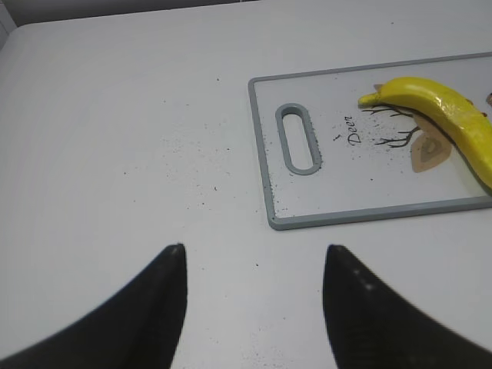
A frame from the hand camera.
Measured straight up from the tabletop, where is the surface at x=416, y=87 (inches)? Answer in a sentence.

Its height is 1.4 inches.

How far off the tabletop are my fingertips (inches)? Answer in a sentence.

The tips are 8.4 inches up.

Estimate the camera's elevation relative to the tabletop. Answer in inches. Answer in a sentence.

It's 13.0 inches up.

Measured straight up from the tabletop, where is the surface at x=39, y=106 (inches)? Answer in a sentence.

It's 0.0 inches up.

